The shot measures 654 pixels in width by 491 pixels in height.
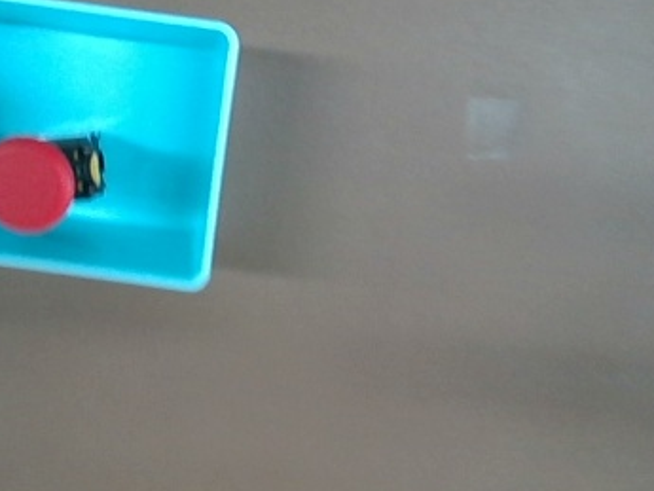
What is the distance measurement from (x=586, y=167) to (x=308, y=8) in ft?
0.523

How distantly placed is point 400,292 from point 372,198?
0.052 metres

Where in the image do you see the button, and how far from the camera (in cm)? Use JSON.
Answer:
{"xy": [25, 184], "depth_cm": 27.7}

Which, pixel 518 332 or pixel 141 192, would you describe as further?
pixel 518 332

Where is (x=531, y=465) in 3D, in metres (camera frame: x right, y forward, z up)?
(0.111, 0.417, -0.121)

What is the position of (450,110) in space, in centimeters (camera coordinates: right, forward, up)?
(5.9, 36.7, 6.6)

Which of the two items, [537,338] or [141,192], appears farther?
[537,338]

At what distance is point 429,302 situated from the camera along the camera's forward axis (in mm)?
389

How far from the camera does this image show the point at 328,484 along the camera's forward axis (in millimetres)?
407

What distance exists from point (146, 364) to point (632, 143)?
27.0 centimetres

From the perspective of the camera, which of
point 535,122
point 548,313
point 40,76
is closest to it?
point 40,76

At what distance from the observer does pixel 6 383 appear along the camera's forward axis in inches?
14.77

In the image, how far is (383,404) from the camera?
1.311 ft

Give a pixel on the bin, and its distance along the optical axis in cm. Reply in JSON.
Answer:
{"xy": [188, 145], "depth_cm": 35.7}

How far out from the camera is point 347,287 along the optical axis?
383 millimetres

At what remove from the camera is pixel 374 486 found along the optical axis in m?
0.410

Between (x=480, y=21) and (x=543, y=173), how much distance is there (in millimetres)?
81

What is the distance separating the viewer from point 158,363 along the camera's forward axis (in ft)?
1.251

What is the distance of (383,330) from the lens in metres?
0.390
